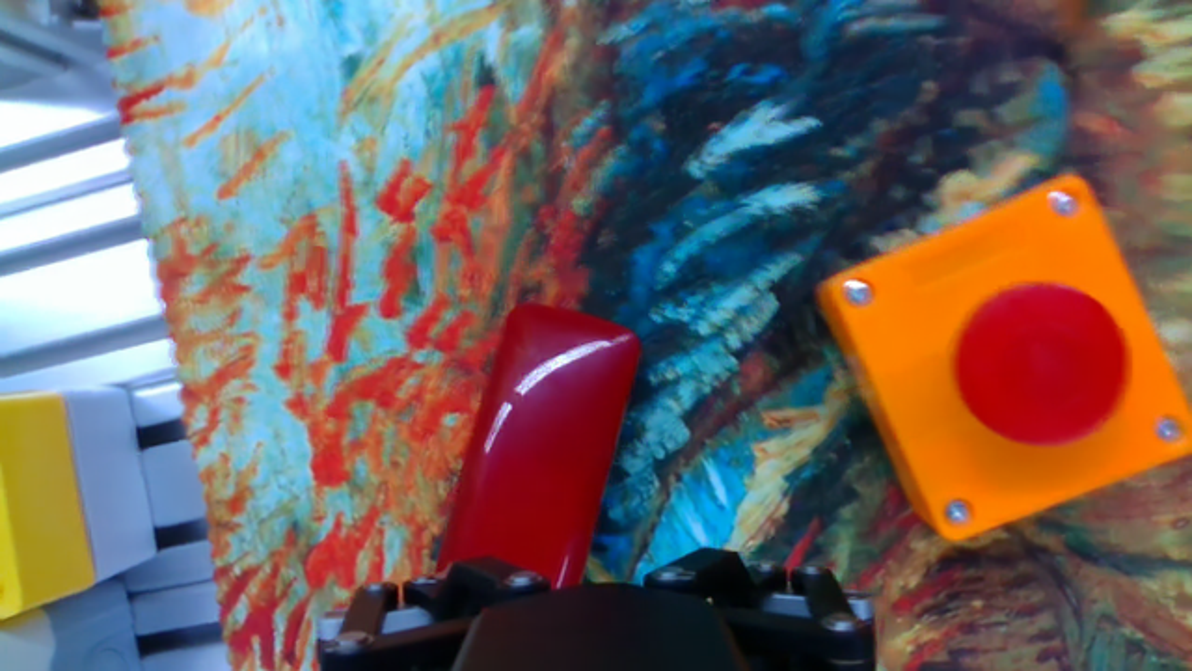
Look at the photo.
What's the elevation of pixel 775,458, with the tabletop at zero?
Its height is 0.0 centimetres.
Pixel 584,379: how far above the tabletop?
It's 2.9 centimetres up.
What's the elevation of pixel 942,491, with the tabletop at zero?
It's 6.3 centimetres up.
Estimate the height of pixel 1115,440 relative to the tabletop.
Its height is 6.3 centimetres.
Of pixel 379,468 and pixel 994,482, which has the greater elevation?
It's pixel 994,482.
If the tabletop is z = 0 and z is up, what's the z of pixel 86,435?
Its height is 2.6 centimetres.
